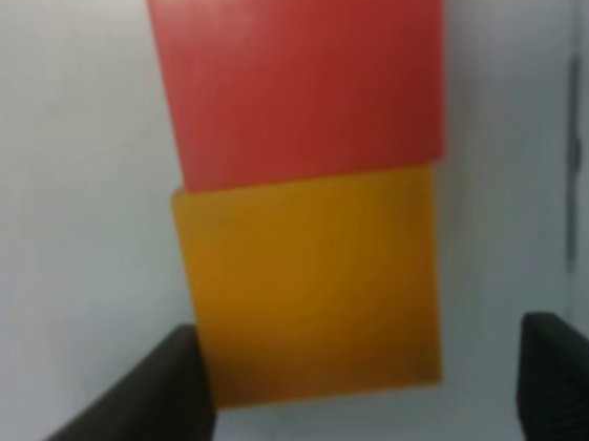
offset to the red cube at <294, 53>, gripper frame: left: 0.9 cm, up: 5.7 cm, back: 1.0 cm
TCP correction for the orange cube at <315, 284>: left: 0.6 cm, up: 2.3 cm
